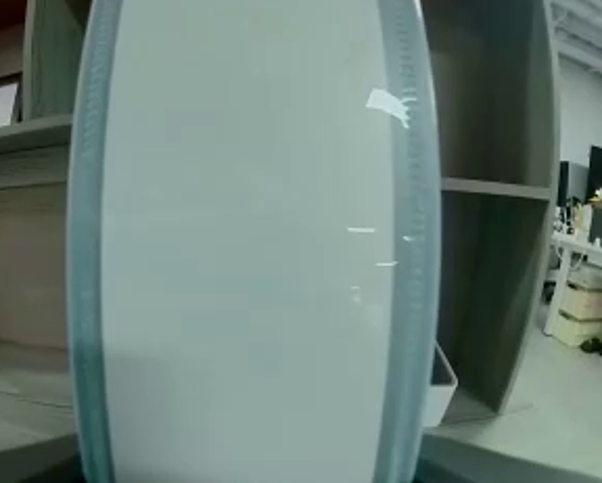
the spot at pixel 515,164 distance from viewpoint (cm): 36.1
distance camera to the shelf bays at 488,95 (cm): 40.1
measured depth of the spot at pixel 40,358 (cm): 37.0
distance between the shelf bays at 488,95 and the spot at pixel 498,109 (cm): 3.2
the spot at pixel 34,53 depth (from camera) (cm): 23.2
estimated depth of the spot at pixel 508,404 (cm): 37.7
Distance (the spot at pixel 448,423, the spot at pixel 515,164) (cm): 32.4
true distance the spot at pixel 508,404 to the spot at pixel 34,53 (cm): 71.7
